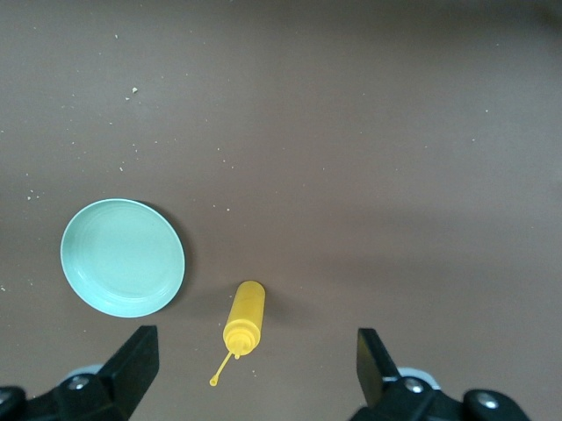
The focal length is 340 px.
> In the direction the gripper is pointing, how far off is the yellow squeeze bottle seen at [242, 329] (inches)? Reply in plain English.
In the gripper's forward direction, the gap from the tips to the yellow squeeze bottle seen at [242, 329] measures 9.8 in.
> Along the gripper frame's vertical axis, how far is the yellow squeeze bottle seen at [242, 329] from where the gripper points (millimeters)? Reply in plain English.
The up/down move of the end effector in its own frame that lines it up with the yellow squeeze bottle seen at [242, 329] is 117 mm down.
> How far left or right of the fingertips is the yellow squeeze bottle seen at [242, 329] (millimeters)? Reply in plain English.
Taken left-right from the claw, the yellow squeeze bottle seen at [242, 329] is located 37 mm to the left.
